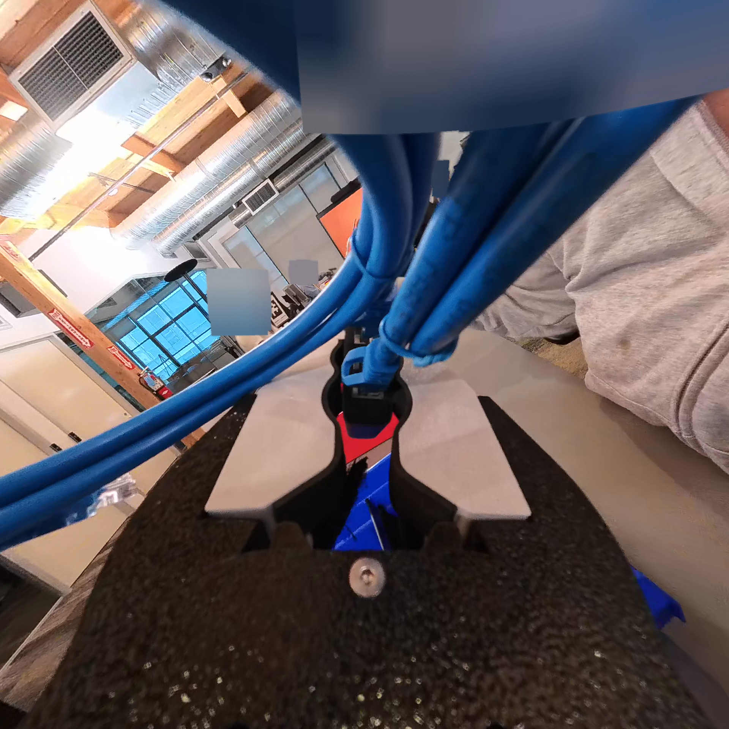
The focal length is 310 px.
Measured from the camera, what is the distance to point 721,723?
165mm

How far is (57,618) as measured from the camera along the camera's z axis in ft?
8.503

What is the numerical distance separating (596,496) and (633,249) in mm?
220

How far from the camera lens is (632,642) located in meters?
0.046

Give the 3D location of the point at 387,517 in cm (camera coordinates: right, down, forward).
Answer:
(2.6, 17.5, 35.1)

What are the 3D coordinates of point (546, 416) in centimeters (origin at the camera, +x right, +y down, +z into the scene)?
(23.8, 6.8, 40.0)

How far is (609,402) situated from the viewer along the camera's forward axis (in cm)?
36.1

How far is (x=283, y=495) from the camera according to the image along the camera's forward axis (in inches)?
2.57

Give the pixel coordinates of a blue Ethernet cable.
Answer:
(198,414)

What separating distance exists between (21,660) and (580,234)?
422.7 centimetres

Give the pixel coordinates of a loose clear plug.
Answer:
(115, 493)

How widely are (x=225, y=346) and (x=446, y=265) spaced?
5.307m

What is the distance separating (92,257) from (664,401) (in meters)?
5.645

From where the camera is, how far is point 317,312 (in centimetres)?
8.9

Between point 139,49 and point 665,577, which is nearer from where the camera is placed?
point 665,577

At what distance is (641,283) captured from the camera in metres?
0.231

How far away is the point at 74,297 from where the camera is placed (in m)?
4.237

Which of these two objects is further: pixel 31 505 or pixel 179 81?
pixel 179 81

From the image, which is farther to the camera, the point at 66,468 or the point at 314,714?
the point at 66,468

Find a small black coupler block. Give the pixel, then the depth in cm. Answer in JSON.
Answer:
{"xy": [365, 410], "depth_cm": 11.1}
